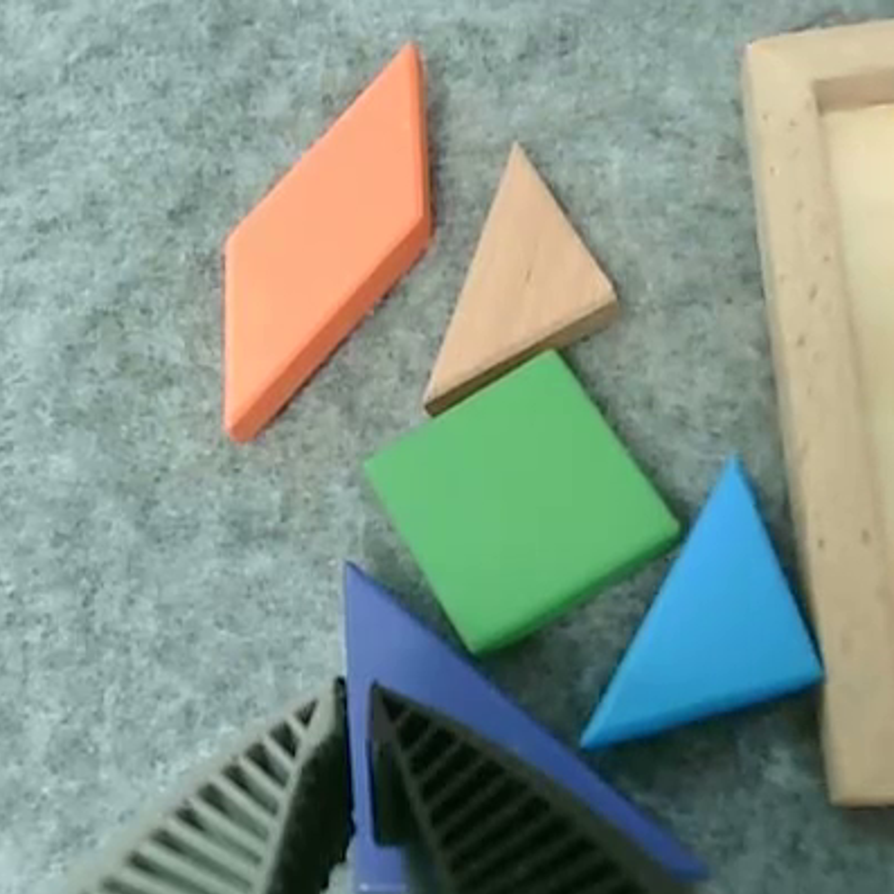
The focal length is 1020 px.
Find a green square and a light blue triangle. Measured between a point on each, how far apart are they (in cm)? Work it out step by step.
Green square: pixel (519, 498), depth ≈ 14.9 cm
Light blue triangle: pixel (712, 618), depth ≈ 13.7 cm
Difference in the image plane ≈ 3.0 cm
Depth difference = 14.9 - 13.7 = 1.2 cm
Total distance = √(difference in the image plane² + depth difference²) = √(3.0² + 1.2²) = 3.2 cm
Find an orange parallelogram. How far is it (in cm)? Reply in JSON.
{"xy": [325, 246], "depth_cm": 17.1}
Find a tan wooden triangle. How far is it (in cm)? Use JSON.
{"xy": [519, 282], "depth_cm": 16.2}
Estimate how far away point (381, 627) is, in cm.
14.6
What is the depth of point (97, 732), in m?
0.159
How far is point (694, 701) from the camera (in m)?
0.136
